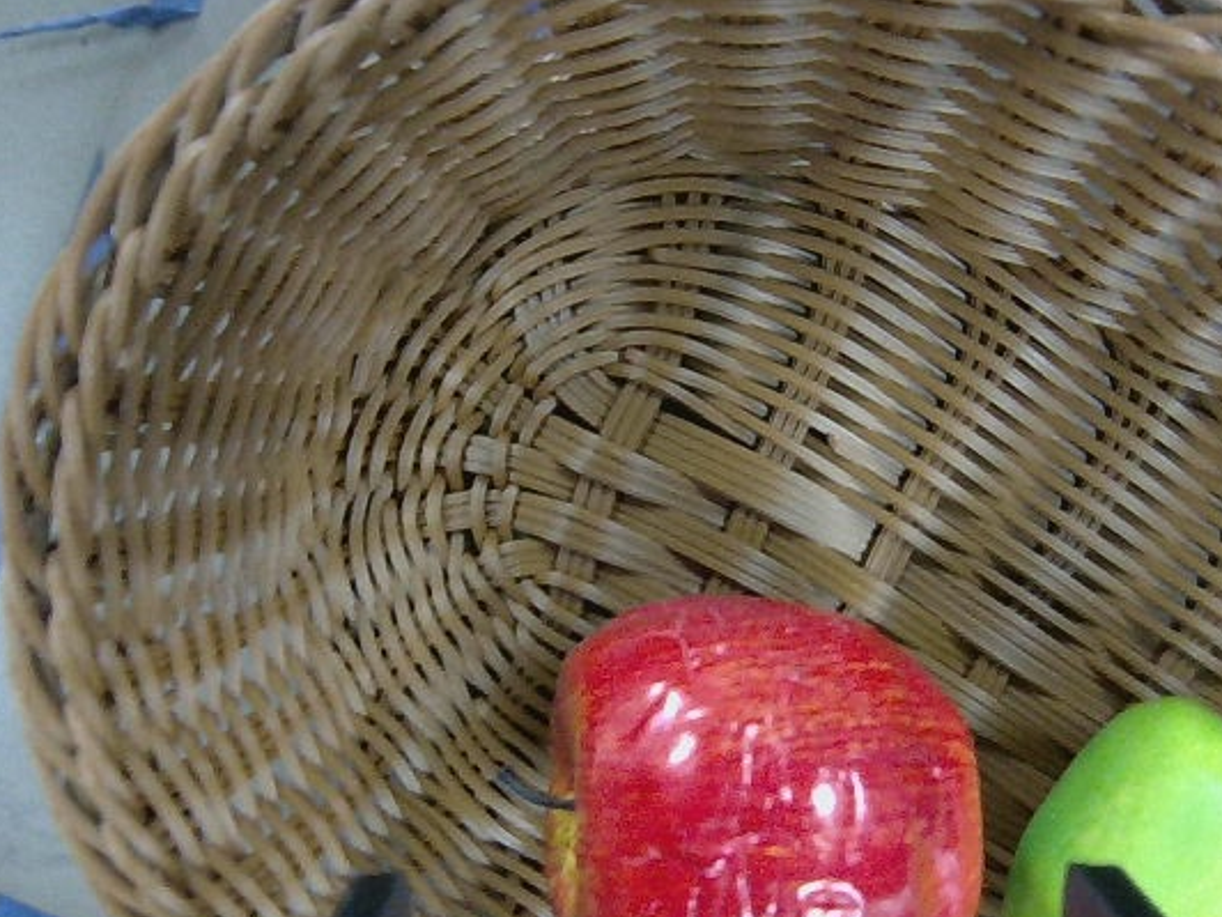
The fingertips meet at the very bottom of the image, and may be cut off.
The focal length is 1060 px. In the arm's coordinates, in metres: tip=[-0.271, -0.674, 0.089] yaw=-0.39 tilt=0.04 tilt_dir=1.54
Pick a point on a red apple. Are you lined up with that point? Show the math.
Red apple: pixel (763, 860)
Going straight down, the gripper lands at: (733, 896)
Gap right in the picture ≈ 0.004 m
Gap up in the picture ≈ 0.005 m
Picture right, in the arm's axes = (cos(yaw), sin(yaw)) = (cos(-0.39), sin(-0.39)) = (0.925, -0.380)
Picture up, in the arm's axes = (-sin(yaw), cos(yaw)) = (0.380, 0.925)
Move = gap right × picture right + gap up × picture up = 0.004 × (0.925, -0.380) + 0.005 × (0.380, 0.925) = (0.006, 0.003) m
Goal = tip + move = (-0.271, -0.674) + (0.006, 0.003) = (-0.265, -0.671) m
Distance to move = √(0.006² + 0.003²) = 0.007 m
Lined up (within 0.02 m)? 0.007 < 0.02, so yes
